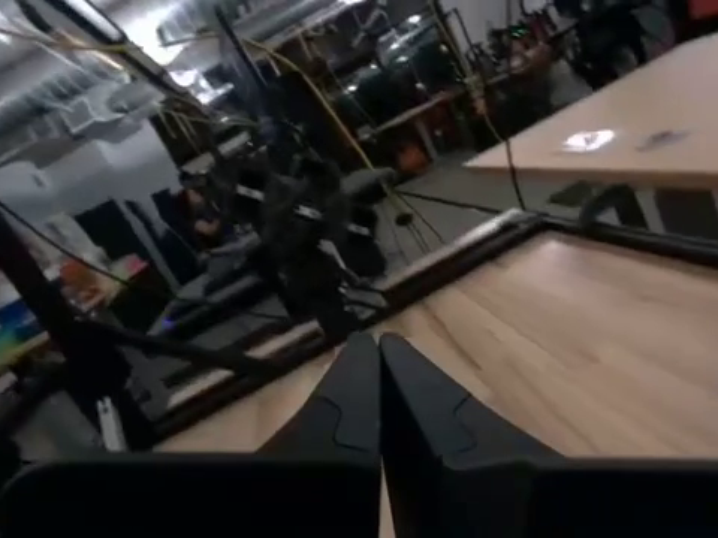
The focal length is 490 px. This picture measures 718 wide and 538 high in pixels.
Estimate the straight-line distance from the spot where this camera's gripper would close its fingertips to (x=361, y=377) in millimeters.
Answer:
28

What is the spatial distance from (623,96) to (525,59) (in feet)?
11.31

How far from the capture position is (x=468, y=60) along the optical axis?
15.574 ft

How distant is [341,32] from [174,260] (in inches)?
110.97

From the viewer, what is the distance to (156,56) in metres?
3.45

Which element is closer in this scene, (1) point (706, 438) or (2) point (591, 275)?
(1) point (706, 438)

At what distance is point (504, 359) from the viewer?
52.2 centimetres

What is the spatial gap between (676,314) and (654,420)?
13.9cm

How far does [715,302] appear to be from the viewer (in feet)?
1.49

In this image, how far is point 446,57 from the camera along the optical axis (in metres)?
4.82

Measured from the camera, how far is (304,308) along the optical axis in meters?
0.75

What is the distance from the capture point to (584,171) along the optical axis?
82.7 centimetres

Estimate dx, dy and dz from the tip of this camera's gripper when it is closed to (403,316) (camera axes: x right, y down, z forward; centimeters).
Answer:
(6.2, 5.3, 63.5)

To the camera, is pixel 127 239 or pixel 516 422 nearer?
pixel 516 422

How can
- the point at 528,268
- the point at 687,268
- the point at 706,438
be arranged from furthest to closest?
1. the point at 528,268
2. the point at 687,268
3. the point at 706,438

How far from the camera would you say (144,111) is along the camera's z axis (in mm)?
4047

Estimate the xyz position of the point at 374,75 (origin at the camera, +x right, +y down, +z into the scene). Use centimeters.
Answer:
(14.7, -194.9, 490.0)

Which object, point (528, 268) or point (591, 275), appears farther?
point (528, 268)

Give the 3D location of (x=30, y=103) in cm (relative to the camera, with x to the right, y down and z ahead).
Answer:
(-232.5, -117.0, 325.1)

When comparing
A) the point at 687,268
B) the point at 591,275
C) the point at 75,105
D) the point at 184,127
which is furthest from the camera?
the point at 184,127

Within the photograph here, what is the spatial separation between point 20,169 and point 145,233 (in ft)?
3.58

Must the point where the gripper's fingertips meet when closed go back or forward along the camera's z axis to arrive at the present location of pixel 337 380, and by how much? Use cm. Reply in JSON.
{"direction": "back", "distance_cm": 3.0}

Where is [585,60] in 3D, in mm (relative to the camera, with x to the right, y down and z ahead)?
(1751, -1621, 3876)

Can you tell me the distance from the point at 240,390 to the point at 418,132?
4548mm

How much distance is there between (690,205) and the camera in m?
0.64

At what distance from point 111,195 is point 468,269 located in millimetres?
4111

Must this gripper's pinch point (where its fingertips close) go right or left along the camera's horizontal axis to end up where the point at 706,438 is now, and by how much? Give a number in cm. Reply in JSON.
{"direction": "right", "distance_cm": 22.8}
